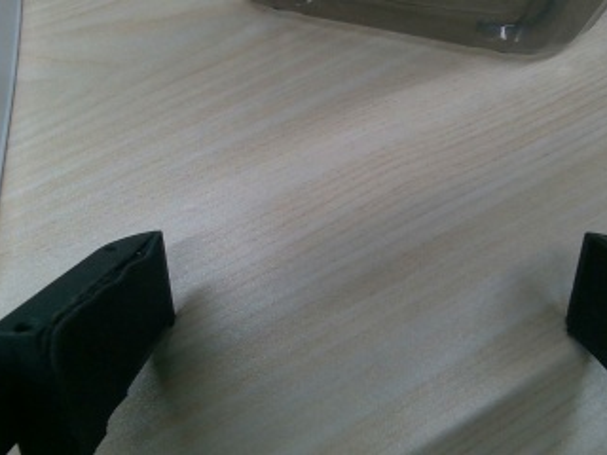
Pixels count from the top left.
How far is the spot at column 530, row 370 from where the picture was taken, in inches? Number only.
3.7

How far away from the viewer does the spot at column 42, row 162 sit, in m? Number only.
0.129

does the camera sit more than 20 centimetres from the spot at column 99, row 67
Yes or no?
No.

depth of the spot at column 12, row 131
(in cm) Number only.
13.4

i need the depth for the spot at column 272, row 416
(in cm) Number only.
9.5

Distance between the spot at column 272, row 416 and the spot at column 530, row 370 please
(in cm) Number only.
6.2

